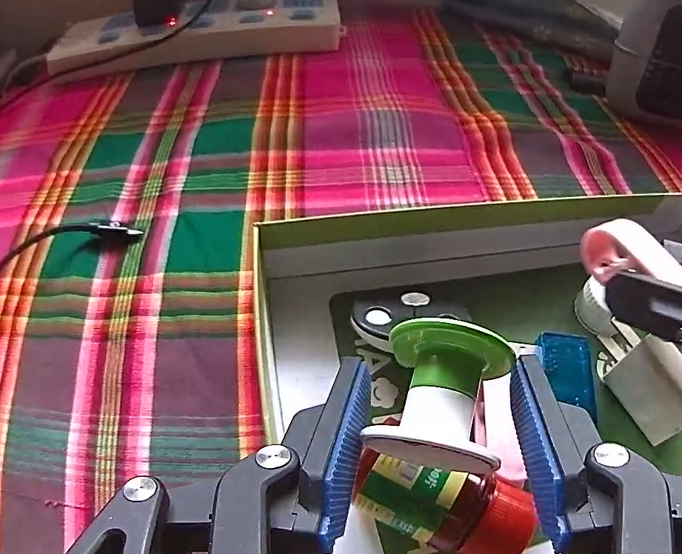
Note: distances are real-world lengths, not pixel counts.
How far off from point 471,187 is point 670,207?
0.114m

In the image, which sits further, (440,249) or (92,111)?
(92,111)

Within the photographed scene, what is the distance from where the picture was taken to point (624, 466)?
6.7 centimetres

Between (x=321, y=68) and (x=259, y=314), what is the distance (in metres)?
0.231

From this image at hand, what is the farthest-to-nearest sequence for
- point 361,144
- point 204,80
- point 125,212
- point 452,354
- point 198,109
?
1. point 204,80
2. point 198,109
3. point 361,144
4. point 125,212
5. point 452,354

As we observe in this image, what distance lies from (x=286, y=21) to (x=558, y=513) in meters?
0.353

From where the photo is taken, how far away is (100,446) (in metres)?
0.153

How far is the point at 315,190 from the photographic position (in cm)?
23.4

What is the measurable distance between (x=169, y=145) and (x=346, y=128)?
0.357 ft

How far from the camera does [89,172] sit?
9.52 inches

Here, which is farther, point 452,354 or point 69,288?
point 69,288

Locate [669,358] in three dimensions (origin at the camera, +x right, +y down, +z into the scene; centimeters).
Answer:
(12.0, 3.3, 13.6)

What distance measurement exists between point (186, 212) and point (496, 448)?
178 millimetres

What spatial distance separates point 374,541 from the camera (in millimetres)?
135

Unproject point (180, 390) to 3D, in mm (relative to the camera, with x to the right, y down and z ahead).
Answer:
(-65, 44, 169)

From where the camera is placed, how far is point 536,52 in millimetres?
359

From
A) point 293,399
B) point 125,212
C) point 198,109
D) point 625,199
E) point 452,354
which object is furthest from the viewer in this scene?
point 198,109

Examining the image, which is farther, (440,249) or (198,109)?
(198,109)

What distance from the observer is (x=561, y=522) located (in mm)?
64

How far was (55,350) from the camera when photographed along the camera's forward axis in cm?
17.6

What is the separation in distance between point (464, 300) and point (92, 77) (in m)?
0.336

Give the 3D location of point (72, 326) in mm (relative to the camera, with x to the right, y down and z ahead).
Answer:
(-125, 24, 183)

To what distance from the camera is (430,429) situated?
97 millimetres
